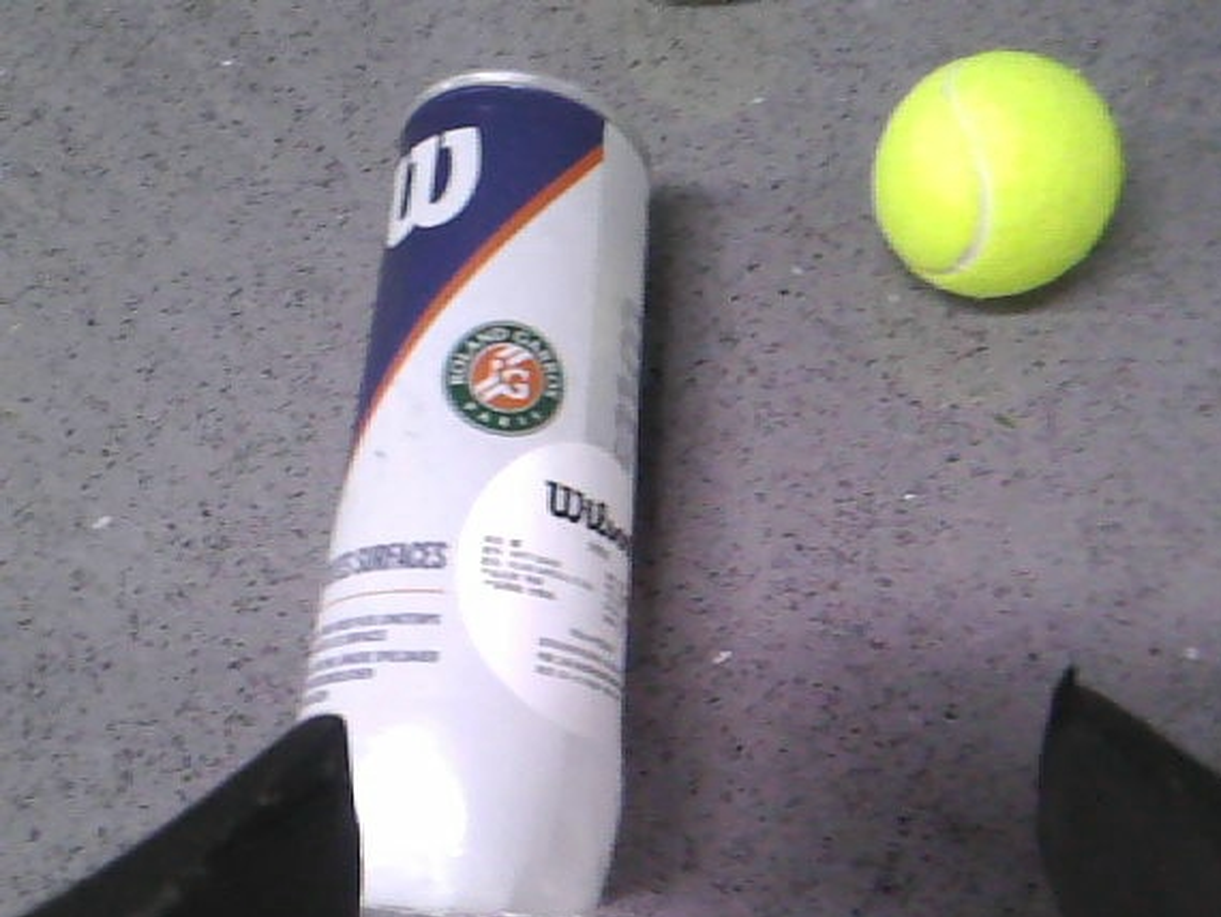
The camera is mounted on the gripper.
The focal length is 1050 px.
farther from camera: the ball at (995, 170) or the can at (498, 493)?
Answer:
ball
